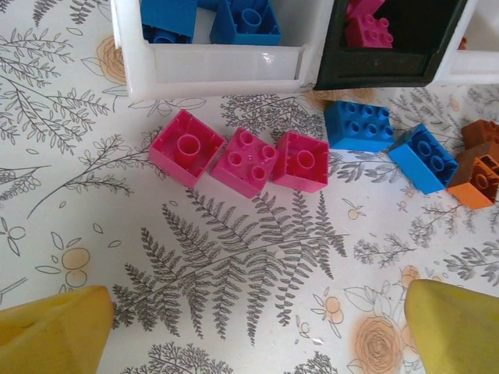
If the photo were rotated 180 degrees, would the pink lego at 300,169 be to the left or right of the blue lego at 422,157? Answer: Right
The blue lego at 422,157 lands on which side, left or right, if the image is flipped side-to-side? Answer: Left
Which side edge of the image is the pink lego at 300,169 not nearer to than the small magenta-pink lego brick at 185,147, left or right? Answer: Left
